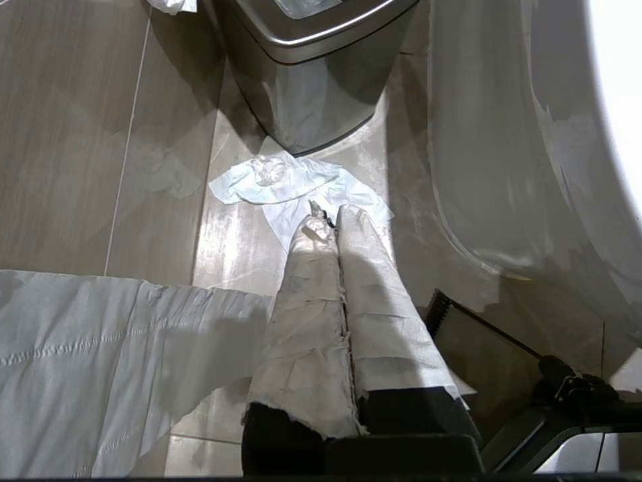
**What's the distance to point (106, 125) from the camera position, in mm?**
around 340 millimetres

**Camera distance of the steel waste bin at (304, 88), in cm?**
around 45.8 centimetres

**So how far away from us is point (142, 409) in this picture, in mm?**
around 216 millimetres

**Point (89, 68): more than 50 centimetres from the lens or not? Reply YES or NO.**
NO

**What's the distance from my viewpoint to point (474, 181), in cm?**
around 55.5 centimetres

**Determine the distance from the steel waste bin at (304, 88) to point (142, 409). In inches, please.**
around 13.9 inches

